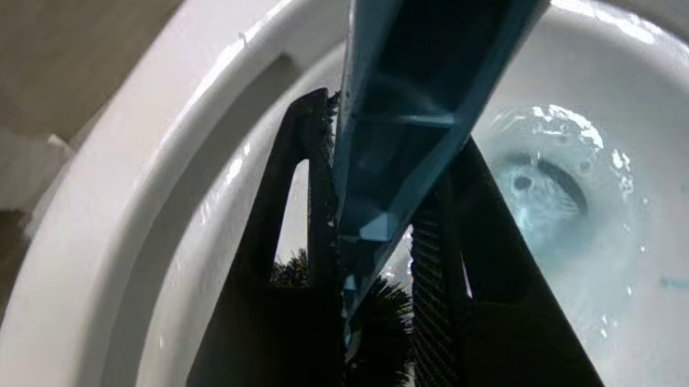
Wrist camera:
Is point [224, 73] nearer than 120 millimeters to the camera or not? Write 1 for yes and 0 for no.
0

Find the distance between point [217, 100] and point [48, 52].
Approximately 450 millimeters.

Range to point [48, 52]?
Approximately 630 millimeters.

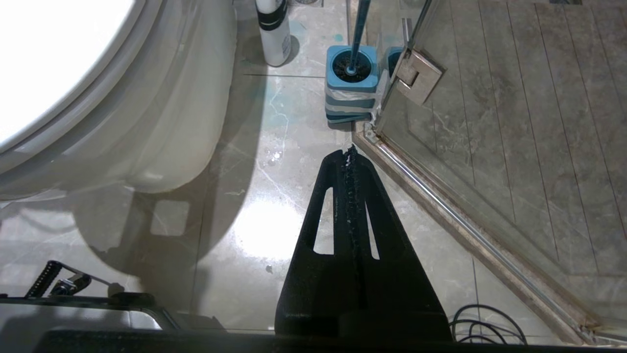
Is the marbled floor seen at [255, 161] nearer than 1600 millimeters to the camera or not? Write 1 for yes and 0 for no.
1

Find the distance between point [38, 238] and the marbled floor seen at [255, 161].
Approximately 484 millimeters.

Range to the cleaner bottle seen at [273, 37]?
Approximately 716 millimeters.

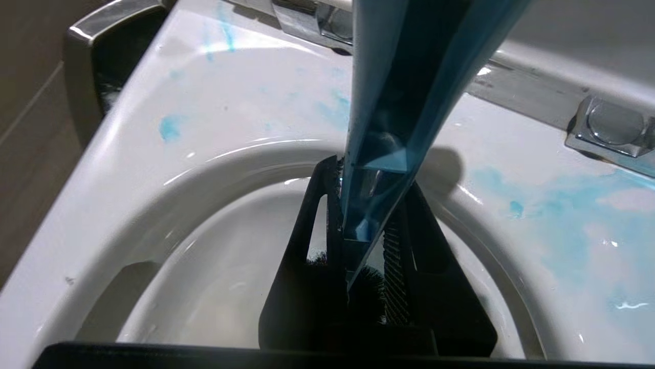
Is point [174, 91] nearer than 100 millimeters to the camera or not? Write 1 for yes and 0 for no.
0

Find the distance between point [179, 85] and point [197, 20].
Approximately 46 millimeters.

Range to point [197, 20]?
Approximately 216 millimeters.

